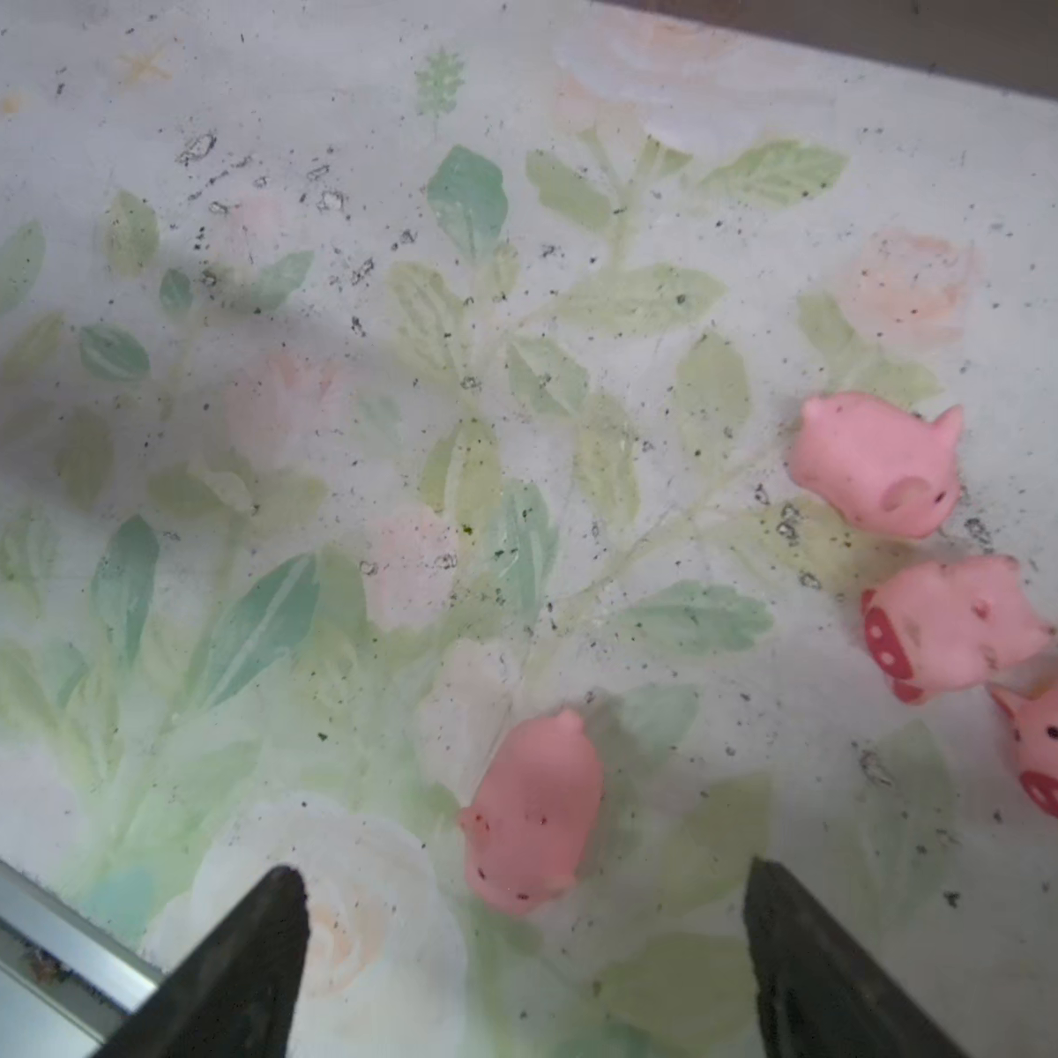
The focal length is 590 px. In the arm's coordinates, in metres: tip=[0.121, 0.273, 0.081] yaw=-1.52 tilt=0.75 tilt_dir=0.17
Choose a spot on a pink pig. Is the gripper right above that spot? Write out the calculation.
Pink pig: at (525, 824)
Going straight down, the gripper lands at: (540, 842)
Gap right in the image ≈ -0.004 m
Gap up in the image ≈ 0.004 m
Image right, in the arm's axes = (cos(yaw), sin(yaw)) = (cos(-1.52), sin(-1.52)) = (0.051, -0.999)
Image up, in the arm's axes = (-sin(yaw), cos(yaw)) = (0.999, 0.051)
Move = gap right × image right + gap up × image up = -0.004 × (0.051, -0.999) + 0.004 × (0.999, 0.051) = (0.004, 0.004) m
New position = tip + move = (0.121, 0.273) + (0.004, 0.004) = (0.125, 0.277) m
Length of the move = √(0.004² + 0.004²) = 0.006 m
Lined up (within 0.02 m)? 0.006 < 0.02, so yes
